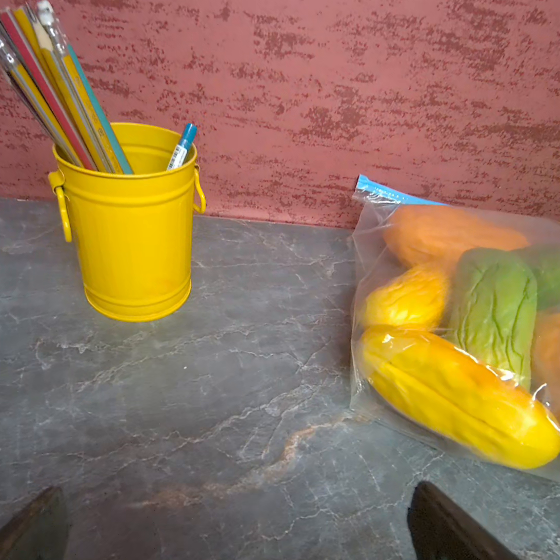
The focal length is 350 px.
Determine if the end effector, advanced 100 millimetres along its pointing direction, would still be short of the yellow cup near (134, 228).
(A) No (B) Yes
B

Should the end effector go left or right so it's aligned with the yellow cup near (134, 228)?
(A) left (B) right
A

